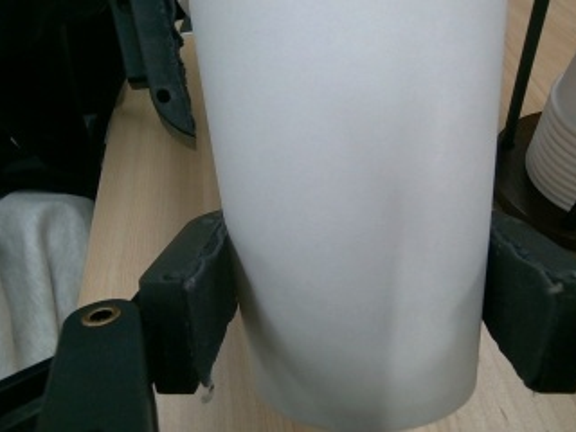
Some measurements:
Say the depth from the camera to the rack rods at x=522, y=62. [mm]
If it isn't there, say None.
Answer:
approximately 190 mm
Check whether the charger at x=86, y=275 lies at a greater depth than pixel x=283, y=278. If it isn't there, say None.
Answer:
None
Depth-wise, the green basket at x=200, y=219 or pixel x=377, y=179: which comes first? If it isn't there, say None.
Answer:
None
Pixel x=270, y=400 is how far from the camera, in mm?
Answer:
approximately 91 mm
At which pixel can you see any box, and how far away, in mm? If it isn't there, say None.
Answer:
None
